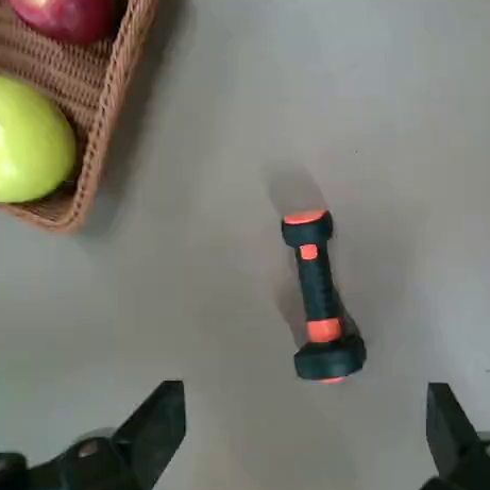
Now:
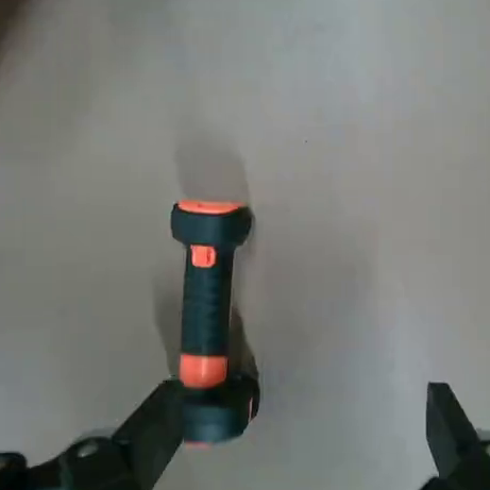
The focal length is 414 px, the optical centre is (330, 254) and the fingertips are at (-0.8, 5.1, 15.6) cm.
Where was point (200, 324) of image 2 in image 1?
[317, 299]
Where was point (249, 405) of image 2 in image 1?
[361, 349]
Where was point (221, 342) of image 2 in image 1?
[333, 309]
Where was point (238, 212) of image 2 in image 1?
[323, 216]
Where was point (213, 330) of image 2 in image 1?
[326, 301]
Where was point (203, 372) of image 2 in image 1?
[325, 330]
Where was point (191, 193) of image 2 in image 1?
[284, 210]
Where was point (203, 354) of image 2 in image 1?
[323, 318]
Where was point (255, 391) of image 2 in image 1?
[362, 342]
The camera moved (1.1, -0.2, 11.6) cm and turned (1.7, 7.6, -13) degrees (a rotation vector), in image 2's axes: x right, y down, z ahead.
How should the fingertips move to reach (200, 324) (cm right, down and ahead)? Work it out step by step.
In image 1: (317, 299)
Lens distortion: small
Without the rotation = (317, 299) rotated by (-1.7, -7.6, 13) degrees = (250, 302)
Disparity in x = 250 - 200 = 50 px
Pixels from centre = 250 - 330 = -80 px
Depth = (focal length * move right - pixels from centre * move ahead) / disparity = (414 * 1.1 - (-80) * 11.6) / 50 = (455.4 - (-928)) / 50 = 1383.4 / 50 = 27.7 cm
Right of the camera = (x - centre x) * depth / focal length = (200 - 330) * 27.7 / 414 = -8.7 cm
Down from the camera = (y - centre y) * depth / focal length = (324 - 254) * 27.7 / 414 = 4.7 cm
Offset = (right, down, depth) - fingertips = (-8.7, 4.7, 27.7) - (-0.8, 5.1, 15.6) = (-7.9, -0.4, 12.1) cm
Between the fingers? no
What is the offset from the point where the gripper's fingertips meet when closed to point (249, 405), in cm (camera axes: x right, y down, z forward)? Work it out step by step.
In image 1: (361, 349)
Lens distortion: small
Without the rotation = (361, 349) rotated by (-1.7, -7.6, 13) degrees = (283, 361)
Disparity in y = 361 - 405 = -44 px
Pixels from centre = 361 - 254 = 107 px
Depth = (focal length * move down - pixels from centre * move ahead) / disparity = (414 * (-0.2) - 107 * 11.6) / (-44) = (-82.8 - 1241.2) / (-44) = -1324 / (-44) = 30.1 cm
Right of the camera = (x - centre x) * depth / focal length = (249 - 330) * 30.1 / 414 = -5.9 cm
Down from the camera = (y - centre y) * depth / focal length = (405 - 254) * 30.1 / 414 = 11.0 cm
Offset = (right, down, depth) - fingertips = (-5.9, 11.0, 30.1) - (-0.8, 5.1, 15.6) = (-5.1, 5.9, 14.5) cm
Between the fingers? no
